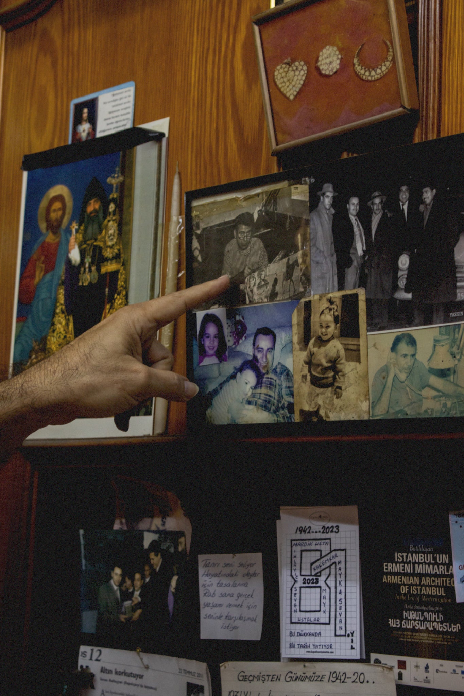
[request] Give your best guess for how wide the black and white photograph seen at (x=330, y=358) is. Measure in cm. A rough figure will do. Return JSON.
[reply] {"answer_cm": 7}
[request] Give an estimate of the overall length of the black and white photograph seen at (x=330, y=358). Measure in cm. A rough figure will do. Return JSON.
[reply] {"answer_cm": 12}
[request] open gripper how much for the handwritten note paper? Measure in cm. A rough figure will do. Return JSON.
[reply] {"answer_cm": 7}
[request] More than 17 cm wide: is that true of the turkish text card seen at (x=321, y=582)? Return JSON.
[reply] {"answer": false}
[request] How far does the black and white photograph seen at (x=330, y=358) lie from the point of view of this shot? Measure in cm. A rough figure will do. Return JSON.
[reply] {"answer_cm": 85}
[request] Guess the length of the turkish text card seen at (x=321, y=582). Measure in cm. A rough figure will do. Return JSON.
[reply] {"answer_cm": 15}
